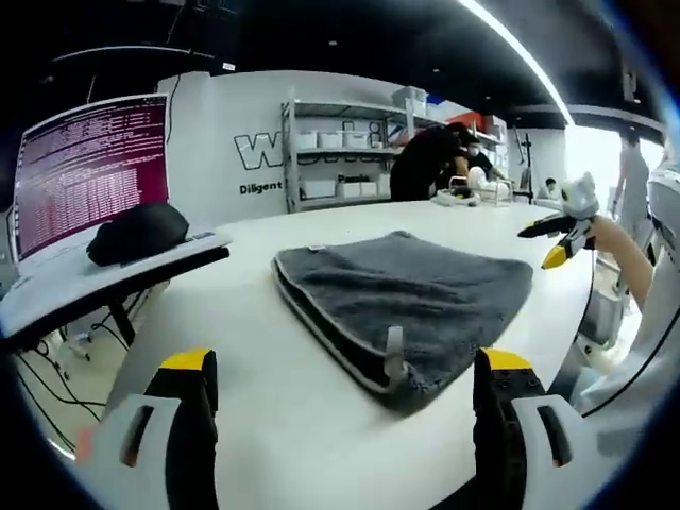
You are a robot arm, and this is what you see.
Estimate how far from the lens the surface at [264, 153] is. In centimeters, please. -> ~245.3 centimeters
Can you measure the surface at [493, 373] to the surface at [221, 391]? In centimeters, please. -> ~20.2 centimeters
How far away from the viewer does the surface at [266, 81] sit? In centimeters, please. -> ~214.8 centimeters
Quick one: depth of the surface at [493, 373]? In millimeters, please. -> ~69 millimeters
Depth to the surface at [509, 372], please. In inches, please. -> ~2.6 inches
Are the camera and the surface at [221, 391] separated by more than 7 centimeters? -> yes
